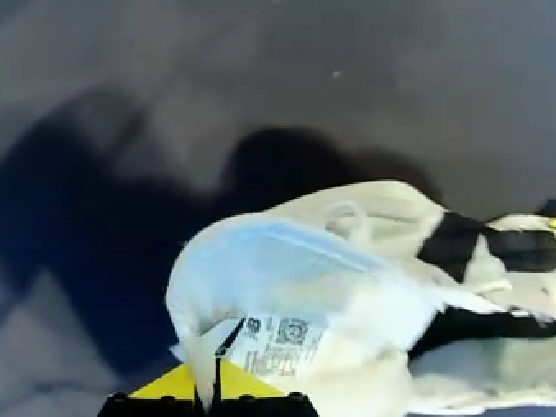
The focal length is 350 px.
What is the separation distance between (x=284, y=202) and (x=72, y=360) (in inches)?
6.76

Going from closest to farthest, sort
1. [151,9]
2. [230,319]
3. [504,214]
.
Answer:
[230,319] → [151,9] → [504,214]

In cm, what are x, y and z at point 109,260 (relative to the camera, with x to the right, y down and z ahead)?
(-9.8, 3.0, 18.4)

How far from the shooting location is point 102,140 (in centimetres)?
18.0

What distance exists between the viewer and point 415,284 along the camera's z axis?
13.1 centimetres

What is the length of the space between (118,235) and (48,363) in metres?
0.112

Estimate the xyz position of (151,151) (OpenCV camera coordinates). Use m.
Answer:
(-0.069, -0.032, 0.183)

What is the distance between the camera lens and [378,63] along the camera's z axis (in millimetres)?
192

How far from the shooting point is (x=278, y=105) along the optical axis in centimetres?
18.8

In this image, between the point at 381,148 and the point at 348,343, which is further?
the point at 381,148

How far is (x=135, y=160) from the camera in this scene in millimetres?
182

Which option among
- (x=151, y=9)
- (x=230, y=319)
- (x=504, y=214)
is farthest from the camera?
(x=504, y=214)

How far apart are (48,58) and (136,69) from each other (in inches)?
2.61

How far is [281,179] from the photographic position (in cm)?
19.0

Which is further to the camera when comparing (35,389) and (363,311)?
(35,389)

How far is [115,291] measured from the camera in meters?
0.185

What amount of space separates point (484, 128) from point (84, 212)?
261mm

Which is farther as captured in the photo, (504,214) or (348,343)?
(504,214)

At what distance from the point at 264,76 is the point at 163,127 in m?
0.064

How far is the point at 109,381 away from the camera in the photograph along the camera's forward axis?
18.7cm

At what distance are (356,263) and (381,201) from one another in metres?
0.063

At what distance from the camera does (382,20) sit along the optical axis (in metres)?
0.191

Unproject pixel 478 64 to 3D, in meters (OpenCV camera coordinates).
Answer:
(0.143, -0.099, 0.198)
